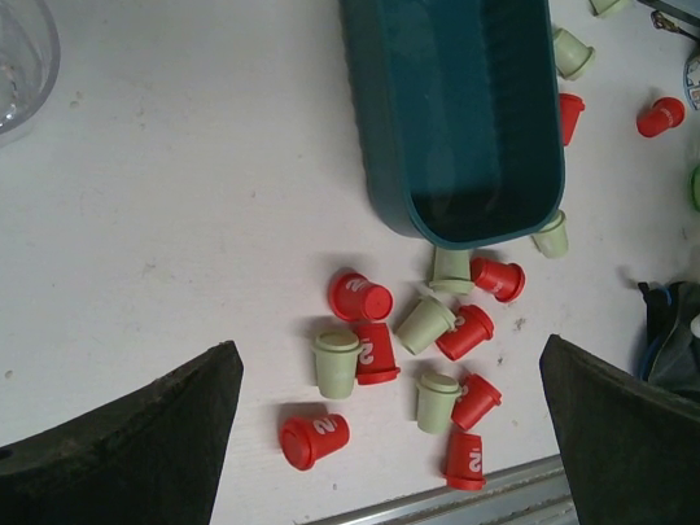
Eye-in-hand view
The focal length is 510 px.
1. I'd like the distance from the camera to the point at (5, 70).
28.2 centimetres
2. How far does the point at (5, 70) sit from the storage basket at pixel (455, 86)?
32.0 centimetres
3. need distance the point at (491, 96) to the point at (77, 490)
44.1 centimetres
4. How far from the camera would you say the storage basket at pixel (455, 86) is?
43.1 centimetres
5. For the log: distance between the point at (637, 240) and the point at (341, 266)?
38.3 centimetres
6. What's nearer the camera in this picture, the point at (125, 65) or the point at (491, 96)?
the point at (125, 65)
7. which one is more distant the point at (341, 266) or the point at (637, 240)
the point at (637, 240)
